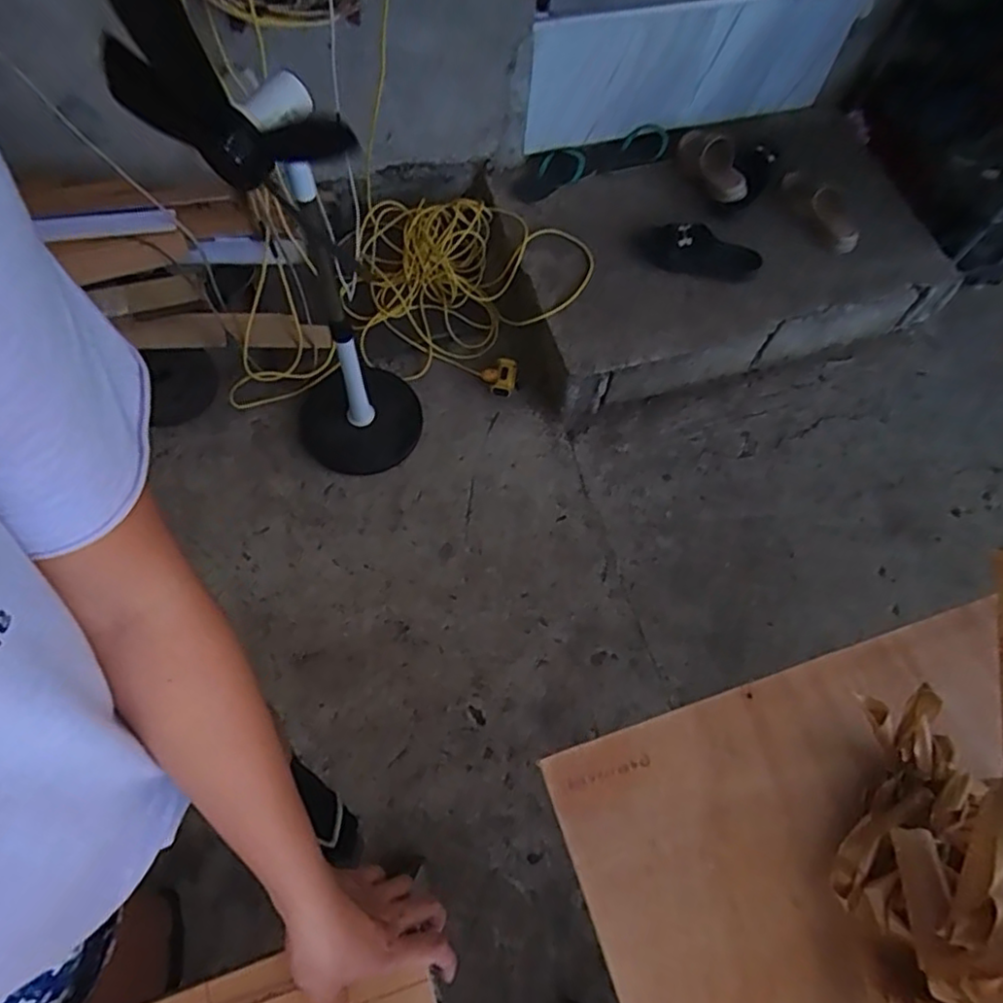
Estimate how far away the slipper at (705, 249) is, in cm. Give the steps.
Edges: (632, 238), (762, 262)
Physical size across the line of sight ≈ 31.0 cm
Apparent size = √((762 - 632)² + (262 - 238)²) = 132 px
Focal length ≈ 660 px
Depth = focal length · physical size / apparent size = 660 · 31.0 / 132 = 155.0 cm
